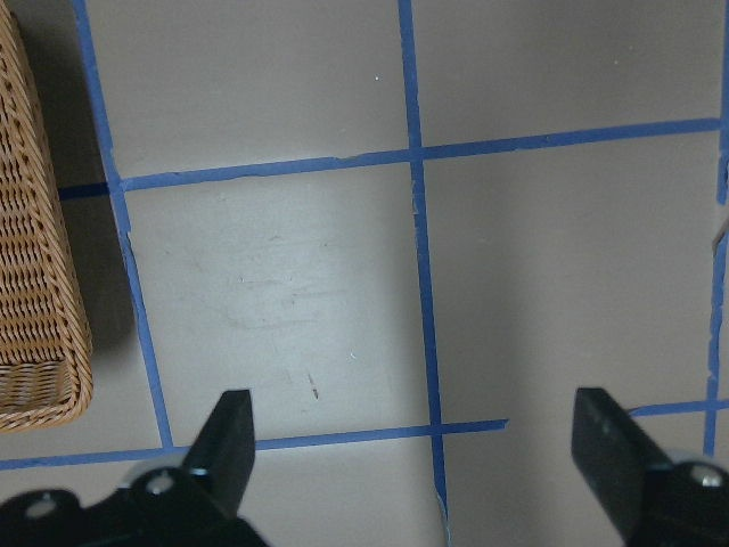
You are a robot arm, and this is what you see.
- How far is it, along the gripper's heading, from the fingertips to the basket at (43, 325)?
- 25.5 centimeters
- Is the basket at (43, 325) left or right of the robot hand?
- left
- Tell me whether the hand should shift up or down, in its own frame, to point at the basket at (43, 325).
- down
